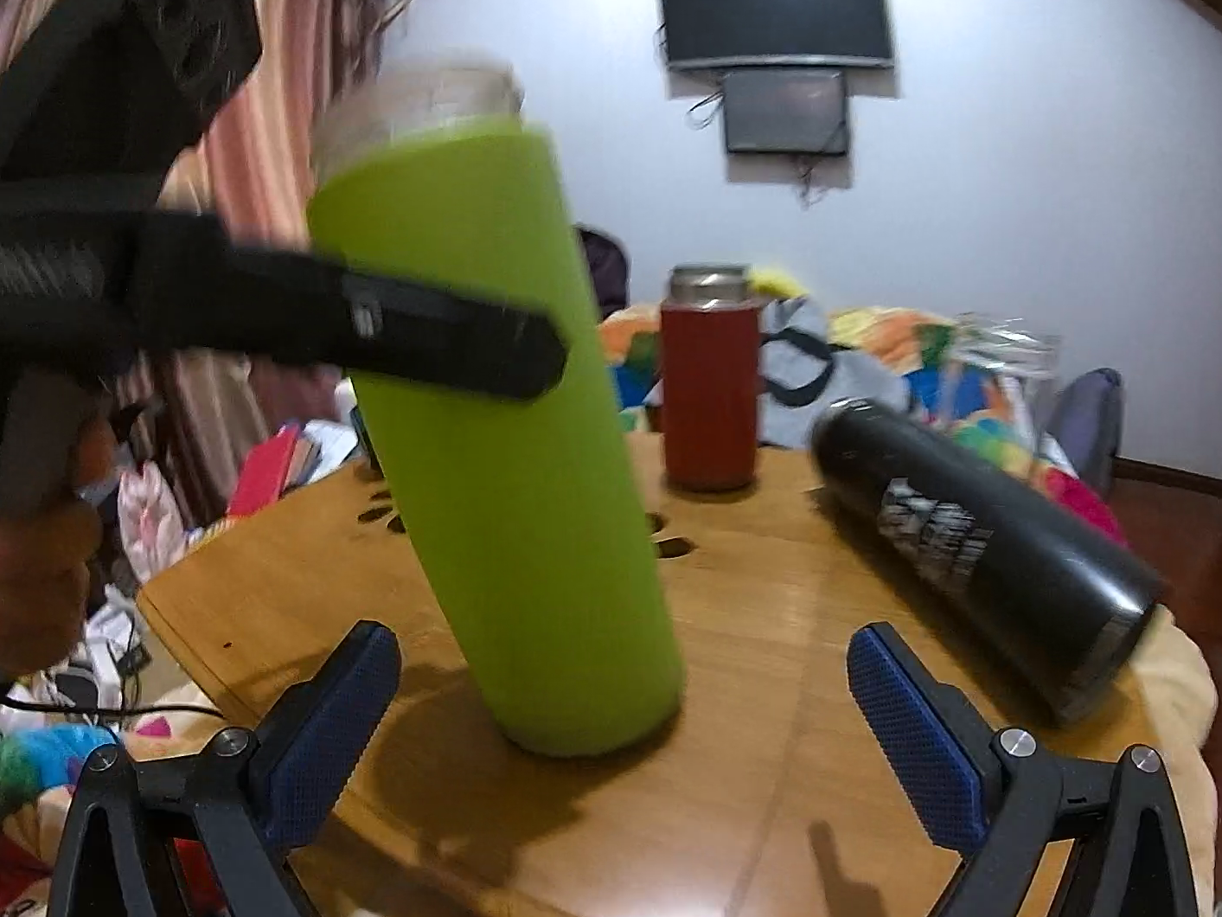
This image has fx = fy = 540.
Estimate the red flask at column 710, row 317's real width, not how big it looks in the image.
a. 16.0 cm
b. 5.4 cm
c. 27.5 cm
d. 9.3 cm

b. 5.4 cm

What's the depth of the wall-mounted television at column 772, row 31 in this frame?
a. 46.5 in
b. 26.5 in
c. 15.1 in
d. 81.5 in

a. 46.5 in

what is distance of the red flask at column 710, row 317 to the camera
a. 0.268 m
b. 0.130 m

a. 0.268 m

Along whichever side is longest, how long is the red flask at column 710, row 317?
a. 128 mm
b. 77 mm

a. 128 mm

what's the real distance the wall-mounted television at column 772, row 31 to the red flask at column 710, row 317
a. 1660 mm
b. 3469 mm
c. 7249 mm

a. 1660 mm

